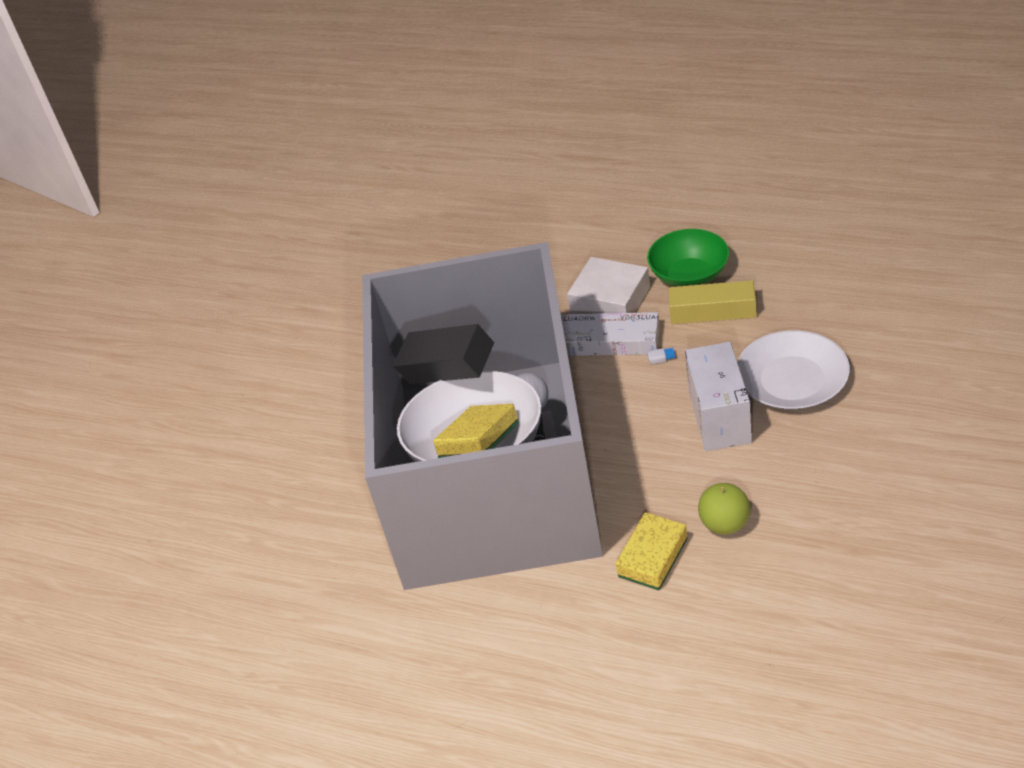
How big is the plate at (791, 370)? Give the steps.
True span ≈ 14.8 cm
Endpoints: (740, 370), (848, 370)
Span in pixels = 848 - 740 = 108 px
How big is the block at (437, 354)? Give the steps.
True span ≈ 13.2 cm
Endpoints: (396, 358), (491, 349)
Span in pixels = √((491 - 396)² + (358 - 349)²) = 95 px
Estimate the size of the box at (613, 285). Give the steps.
True span ≈ 11.7 cm
Endpoints: (572, 285), (649, 285)
Span in pixels = 649 - 572 = 77 px
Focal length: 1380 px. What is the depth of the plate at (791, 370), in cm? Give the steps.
Distance = focal length × true span / span in pixels = 1380 × 14.8 / 108 = 189.1 cm
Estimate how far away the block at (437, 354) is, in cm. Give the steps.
Distance = focal length × true span / span in pixels = 1380 × 13.2 / 95 = 191.7 cm
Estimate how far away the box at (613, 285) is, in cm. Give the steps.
Distance = focal length × true span / span in pixels = 1380 × 11.7 / 77 = 209.7 cm
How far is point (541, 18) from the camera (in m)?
2.75
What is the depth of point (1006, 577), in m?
1.65
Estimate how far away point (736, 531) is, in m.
1.75
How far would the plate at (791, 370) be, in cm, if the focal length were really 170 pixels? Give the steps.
Distance = focal length × true span / span in pixels = 170 × 14.8 / 108 = 23.3 cm
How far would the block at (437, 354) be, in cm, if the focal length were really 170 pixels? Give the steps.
Distance = focal length × true span / span in pixels = 170 × 13.2 / 95 = 23.6 cm
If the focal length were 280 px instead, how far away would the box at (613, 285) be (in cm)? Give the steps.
Distance = focal length × true span / span in pixels = 280 × 11.7 / 77 = 42.5 cm
